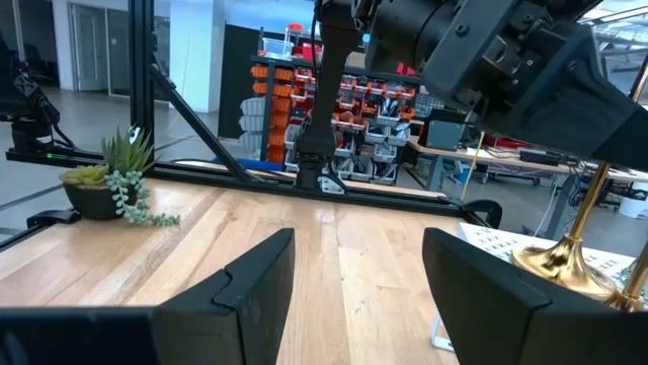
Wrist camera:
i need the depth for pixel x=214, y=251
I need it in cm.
It's 48.0cm away.

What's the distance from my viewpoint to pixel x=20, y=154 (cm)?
It's roughly 69.3cm from the lens.

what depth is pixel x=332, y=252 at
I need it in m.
I'd estimate 0.529m.

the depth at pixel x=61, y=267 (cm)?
39.7cm.

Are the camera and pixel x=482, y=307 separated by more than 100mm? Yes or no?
No

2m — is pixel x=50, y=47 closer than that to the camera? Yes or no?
No

